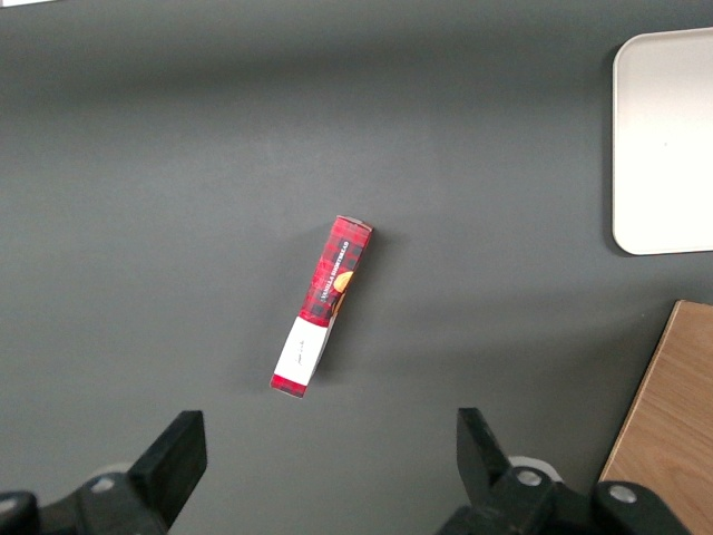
depth order point (315, 453) vs point (157, 469) - farther: point (315, 453)
camera-to-point (127, 516) distance: 8.7 centimeters
point (403, 61) distance from lens: 51.7 centimeters
distance from camera to point (205, 103): 53.2 centimeters
point (637, 291) camera distance: 54.5 centimeters
point (70, 354) depth from viewpoint: 57.8 centimeters
